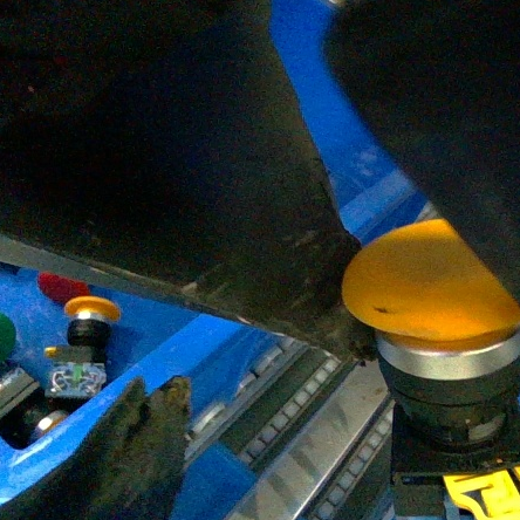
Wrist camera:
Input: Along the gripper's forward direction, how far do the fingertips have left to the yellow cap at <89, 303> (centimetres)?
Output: 19.5 cm.
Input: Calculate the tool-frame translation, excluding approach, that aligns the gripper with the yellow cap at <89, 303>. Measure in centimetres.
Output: Go 17.5 cm left and 10.2 cm down.
